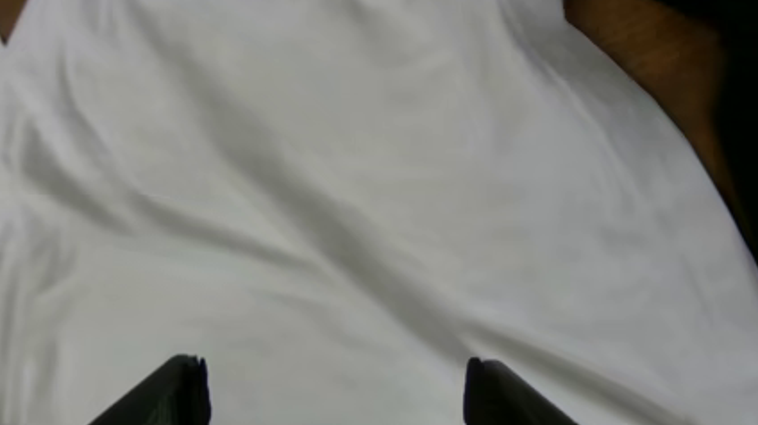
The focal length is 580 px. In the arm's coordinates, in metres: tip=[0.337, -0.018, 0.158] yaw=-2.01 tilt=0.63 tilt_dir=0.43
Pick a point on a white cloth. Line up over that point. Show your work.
White cloth: pixel (295, 165)
Going straight down, the gripper lands at: (534, 241)
Gap right in the picture ≈ -0.120 m
Gap up in the picture ≈ 0.030 m
Picture right, in the arm's axes = (cos(yaw), sin(yaw)) = (cos(-2.01), sin(-2.01)) = (-0.425, -0.905)
Picture up, in the arm's axes = (-sin(yaw), cos(yaw)) = (0.905, -0.425)
Move = gap right × picture right + gap up × picture up = -0.120 × (-0.425, -0.905) + 0.030 × (0.905, -0.425) = (0.078, 0.096) m
New position = tip + move = (0.337, -0.018) + (0.078, 0.096) = (0.415, 0.078) m
Distance to move = √(0.078² + 0.096²) = 0.124 m
Lined up before moving (within 0.02 m)? 0.124 ≥ 0.02, so no
